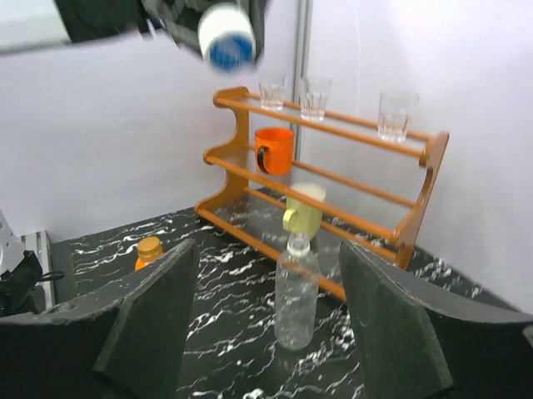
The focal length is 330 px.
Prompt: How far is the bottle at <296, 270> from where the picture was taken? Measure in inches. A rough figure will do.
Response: 18 in

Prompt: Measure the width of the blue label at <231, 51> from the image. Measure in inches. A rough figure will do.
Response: 1 in

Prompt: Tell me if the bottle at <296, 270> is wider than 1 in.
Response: yes

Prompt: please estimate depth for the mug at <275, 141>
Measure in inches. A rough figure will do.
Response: 27 in

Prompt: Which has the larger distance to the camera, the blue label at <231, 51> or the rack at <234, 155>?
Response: the rack

